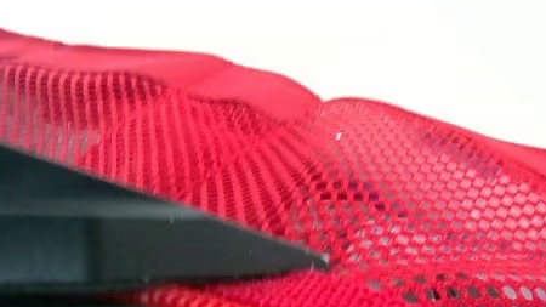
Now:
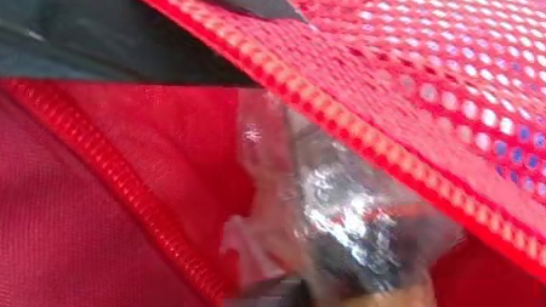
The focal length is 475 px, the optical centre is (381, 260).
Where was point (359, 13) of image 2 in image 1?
moved
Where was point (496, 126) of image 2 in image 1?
moved
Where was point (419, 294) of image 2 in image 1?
out of view
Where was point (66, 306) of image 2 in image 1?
out of view
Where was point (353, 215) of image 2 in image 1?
out of view
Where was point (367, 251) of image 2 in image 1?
out of view
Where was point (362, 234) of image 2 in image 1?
out of view
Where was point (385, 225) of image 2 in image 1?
out of view
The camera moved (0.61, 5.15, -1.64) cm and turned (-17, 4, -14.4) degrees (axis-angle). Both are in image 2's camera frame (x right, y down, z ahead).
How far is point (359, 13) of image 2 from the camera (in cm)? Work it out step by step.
In image 1: it moved, so can't triangulate
Depth ≈ 8.4 cm
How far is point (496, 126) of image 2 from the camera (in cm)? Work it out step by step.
In image 1: it moved, so can't triangulate
Depth ≈ 8.3 cm
